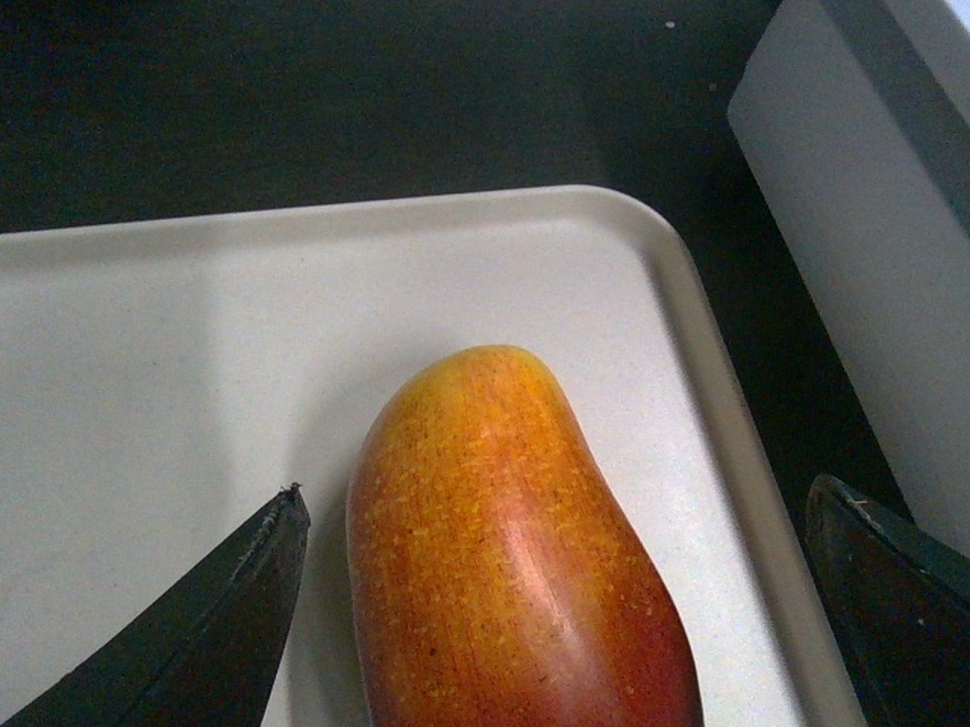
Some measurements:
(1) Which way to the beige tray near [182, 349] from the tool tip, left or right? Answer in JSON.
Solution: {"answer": "left"}
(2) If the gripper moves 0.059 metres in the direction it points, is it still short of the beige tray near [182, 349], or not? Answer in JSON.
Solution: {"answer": true}
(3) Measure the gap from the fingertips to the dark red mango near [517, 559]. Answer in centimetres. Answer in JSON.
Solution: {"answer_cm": 0.9}
